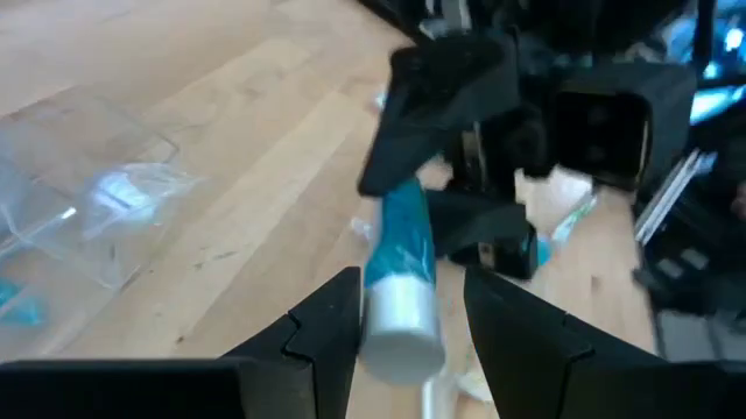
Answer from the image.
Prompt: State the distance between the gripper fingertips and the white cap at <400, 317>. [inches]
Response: 0.7 inches

